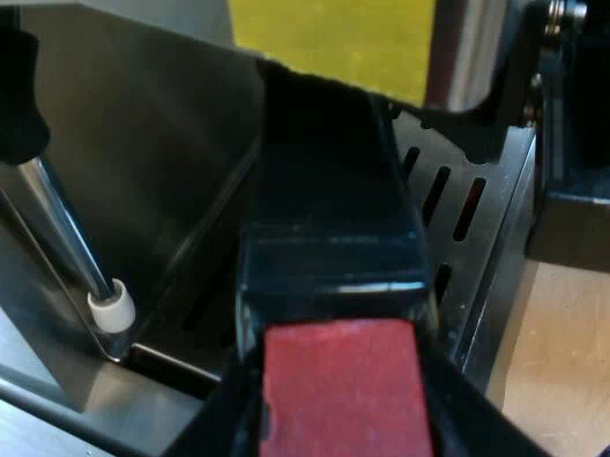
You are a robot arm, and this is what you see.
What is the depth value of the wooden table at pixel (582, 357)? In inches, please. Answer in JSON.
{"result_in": 12.2}
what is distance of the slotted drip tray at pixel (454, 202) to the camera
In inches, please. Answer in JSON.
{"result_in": 11.5}
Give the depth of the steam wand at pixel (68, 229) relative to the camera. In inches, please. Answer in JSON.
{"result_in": 7.5}
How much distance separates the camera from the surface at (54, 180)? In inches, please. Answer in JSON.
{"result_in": 7.0}
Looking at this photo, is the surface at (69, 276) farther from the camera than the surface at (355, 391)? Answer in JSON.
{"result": true}
